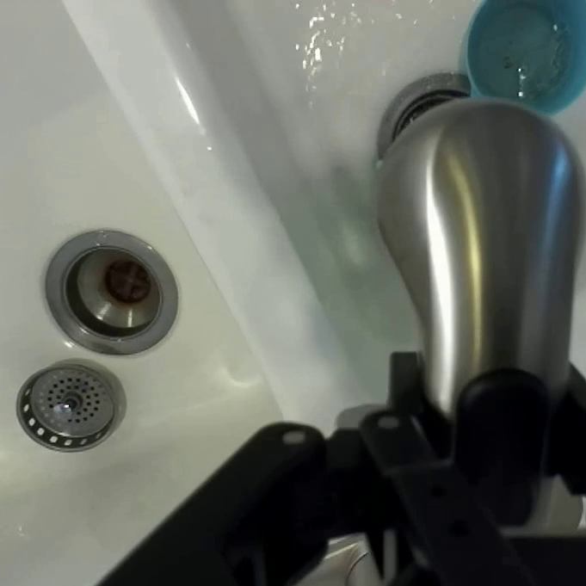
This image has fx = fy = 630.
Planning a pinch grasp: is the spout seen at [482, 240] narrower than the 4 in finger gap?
Yep
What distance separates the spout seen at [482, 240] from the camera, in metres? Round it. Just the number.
0.14
